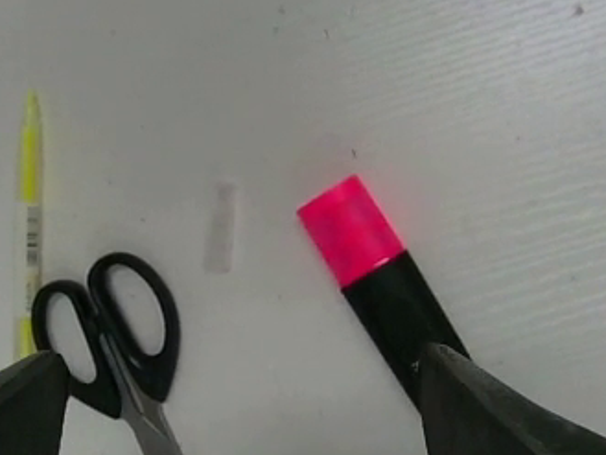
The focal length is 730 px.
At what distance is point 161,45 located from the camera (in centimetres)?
28.5

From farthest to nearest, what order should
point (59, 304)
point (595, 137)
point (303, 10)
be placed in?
1. point (59, 304)
2. point (303, 10)
3. point (595, 137)

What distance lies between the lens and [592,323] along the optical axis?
0.251m

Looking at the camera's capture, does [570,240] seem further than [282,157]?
No

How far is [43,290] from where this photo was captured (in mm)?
297

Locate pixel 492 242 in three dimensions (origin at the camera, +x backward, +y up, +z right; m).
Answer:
(-0.258, -0.005, 0.066)

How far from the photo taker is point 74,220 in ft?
0.975

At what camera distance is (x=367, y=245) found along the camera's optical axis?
0.828 ft

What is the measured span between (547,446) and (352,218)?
16.7 centimetres

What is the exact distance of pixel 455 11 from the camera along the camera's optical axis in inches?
10.18

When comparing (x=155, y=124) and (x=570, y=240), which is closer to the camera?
(x=570, y=240)

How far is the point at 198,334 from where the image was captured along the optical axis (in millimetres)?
286

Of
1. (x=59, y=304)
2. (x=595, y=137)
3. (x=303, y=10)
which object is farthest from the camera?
(x=59, y=304)

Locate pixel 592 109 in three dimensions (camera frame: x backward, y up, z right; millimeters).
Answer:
(-249, 39, 96)

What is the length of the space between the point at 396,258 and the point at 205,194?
0.080m

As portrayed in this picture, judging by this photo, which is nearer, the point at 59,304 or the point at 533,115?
the point at 533,115

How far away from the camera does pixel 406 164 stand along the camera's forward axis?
264 mm

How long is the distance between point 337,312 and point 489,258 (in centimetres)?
5.8

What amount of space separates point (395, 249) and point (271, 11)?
100 mm

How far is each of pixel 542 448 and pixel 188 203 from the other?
0.212 meters

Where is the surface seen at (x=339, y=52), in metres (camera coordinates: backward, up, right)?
(-0.269, 0.063, 0.013)

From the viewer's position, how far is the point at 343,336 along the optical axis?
0.892ft

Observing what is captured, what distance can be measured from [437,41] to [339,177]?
2.29 inches
